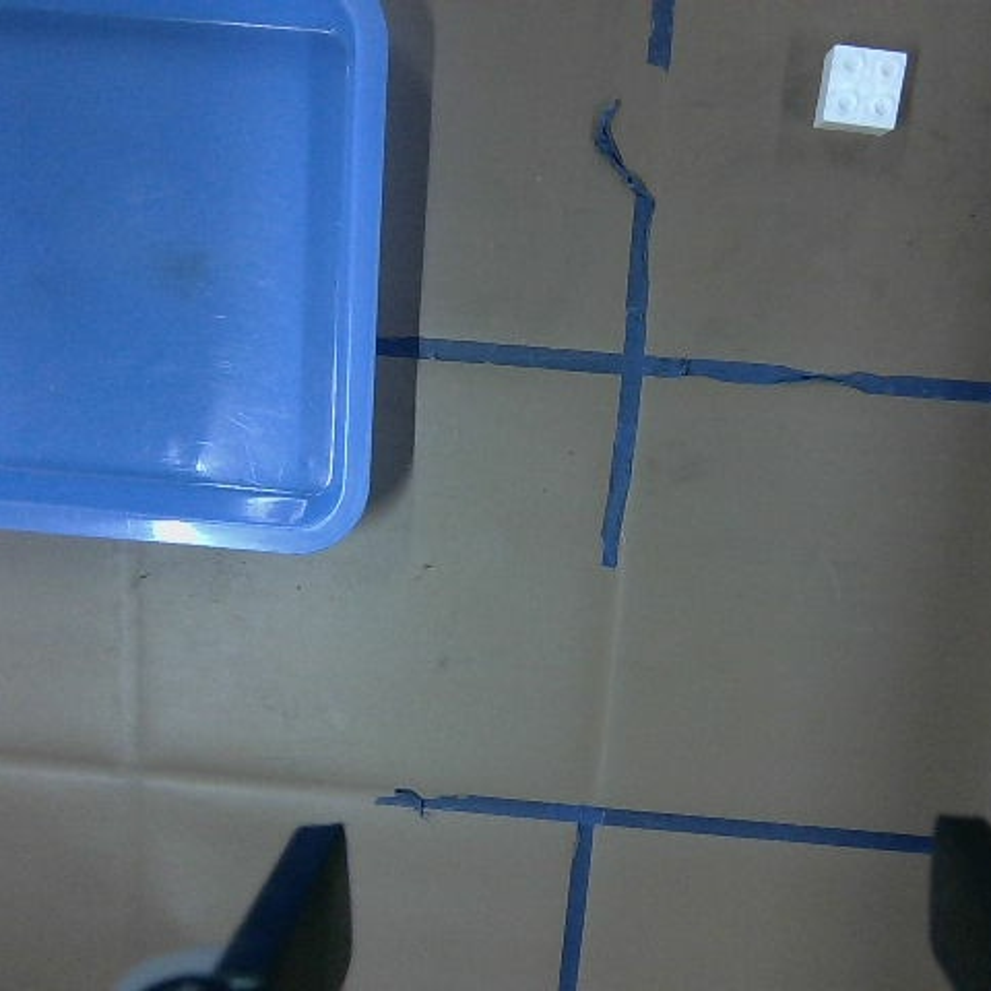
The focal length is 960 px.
**What forward advance puts the fingertips level with the block? No need to be exact.**
278mm

**Relative to where the hand is now, is the block left or right?**
right

